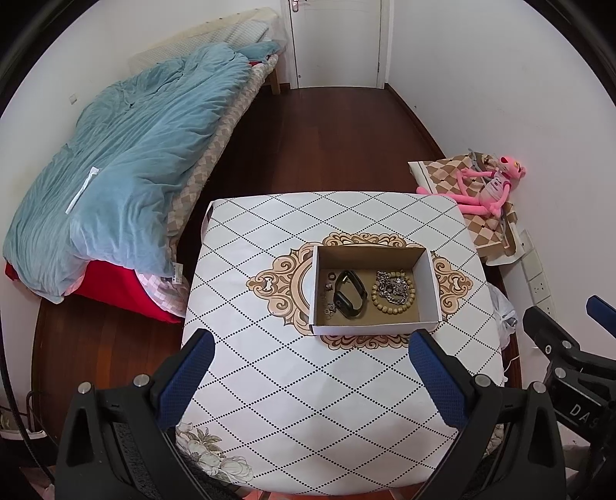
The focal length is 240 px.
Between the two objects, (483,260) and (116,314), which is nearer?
(483,260)

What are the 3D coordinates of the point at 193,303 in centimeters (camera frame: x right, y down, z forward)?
(-21.2, 7.6, 38.9)

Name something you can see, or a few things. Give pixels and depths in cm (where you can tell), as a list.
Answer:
- silver chain (391, 289)
- bed (127, 169): 37.5 cm
- black band (349, 294)
- table (293, 404): 30.3 cm
- open cardboard box (429, 287): 32.0 cm

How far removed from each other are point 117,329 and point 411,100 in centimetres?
239.0

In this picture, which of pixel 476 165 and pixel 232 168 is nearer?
pixel 476 165

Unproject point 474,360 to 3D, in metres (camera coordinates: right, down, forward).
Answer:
(0.281, 0.170, 0.306)

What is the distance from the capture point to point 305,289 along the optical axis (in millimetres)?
394

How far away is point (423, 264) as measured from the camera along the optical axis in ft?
1.134

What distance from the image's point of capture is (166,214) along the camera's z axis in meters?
0.456

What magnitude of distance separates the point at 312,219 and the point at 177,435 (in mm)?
483

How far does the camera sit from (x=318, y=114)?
5.085 ft

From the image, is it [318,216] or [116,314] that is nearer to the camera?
[318,216]

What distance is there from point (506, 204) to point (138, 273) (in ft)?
3.907

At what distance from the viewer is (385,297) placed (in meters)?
0.374

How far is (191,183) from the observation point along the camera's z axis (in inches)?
22.51

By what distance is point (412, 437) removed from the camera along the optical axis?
0.852ft

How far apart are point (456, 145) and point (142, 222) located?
137.8 cm

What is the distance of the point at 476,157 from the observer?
76.4 cm
